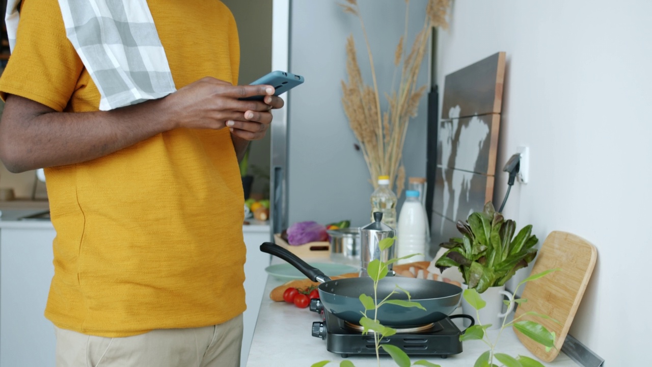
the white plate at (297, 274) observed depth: 2.27 metres
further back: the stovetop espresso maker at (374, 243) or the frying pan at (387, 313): the stovetop espresso maker
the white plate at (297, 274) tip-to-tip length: 0.25 metres
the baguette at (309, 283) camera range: 2.10 metres
